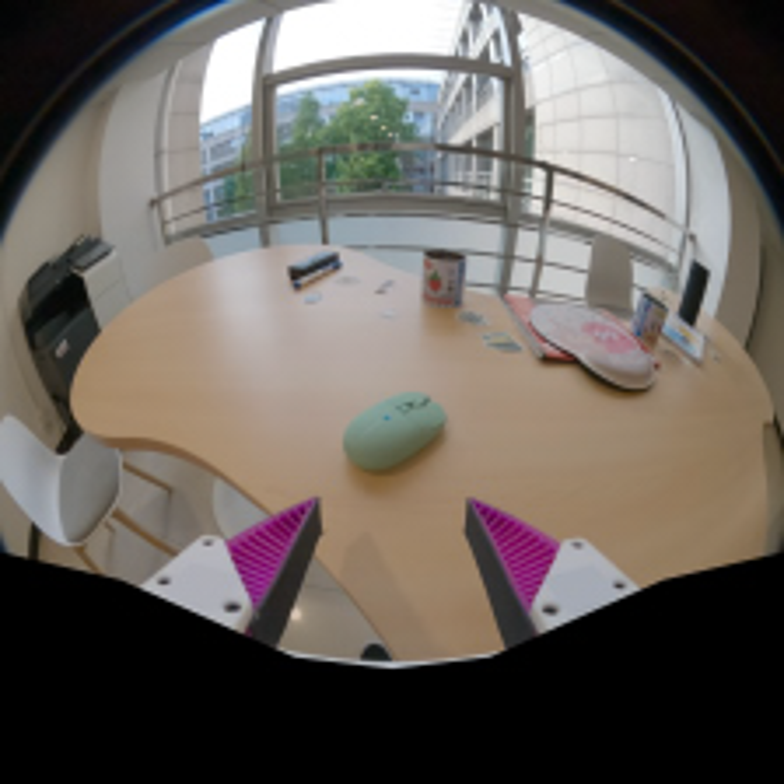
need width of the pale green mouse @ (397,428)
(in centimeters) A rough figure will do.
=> 5 cm, roughly.
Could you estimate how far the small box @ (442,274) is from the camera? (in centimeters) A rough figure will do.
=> Somewhere near 45 cm.
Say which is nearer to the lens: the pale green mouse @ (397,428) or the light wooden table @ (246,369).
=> the pale green mouse
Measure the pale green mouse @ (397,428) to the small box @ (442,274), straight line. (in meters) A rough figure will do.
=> 0.30 m or so.
